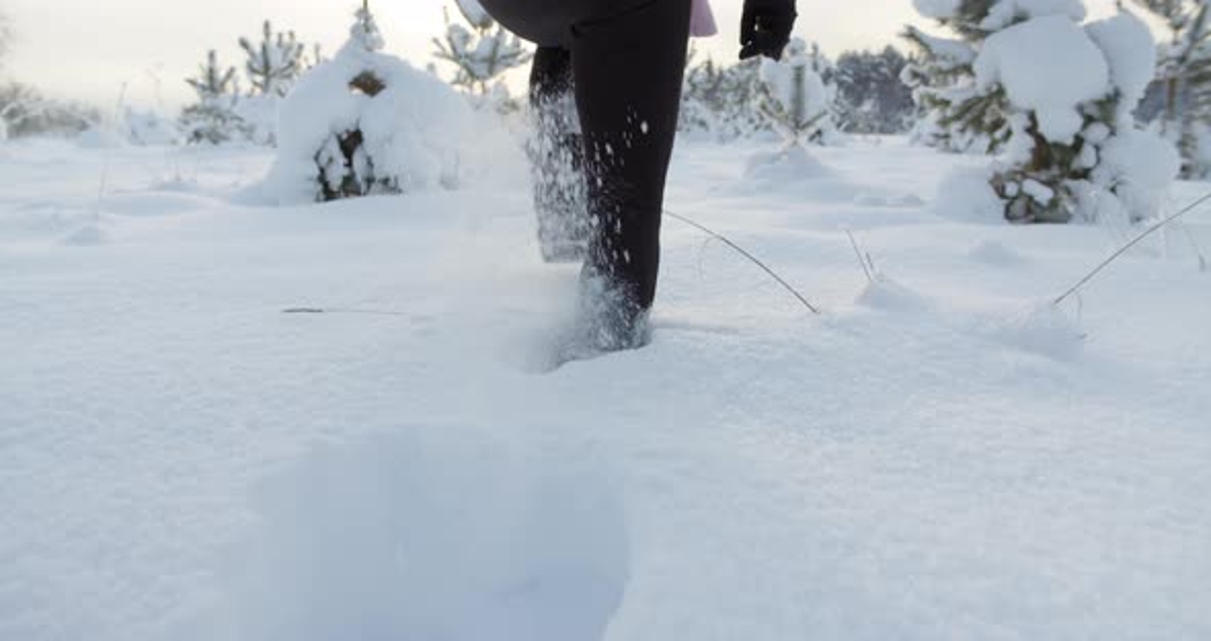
Would you mind estimating how wide the snow mound at pixel (x=382, y=120) is (m)? Roughly is fine.
Around 1.1 m.

Tell me how far into the scene the snow mound at pixel (x=382, y=120) sits, measured from the camera. I need it in m. Roughly is fine.
Around 4.7 m.

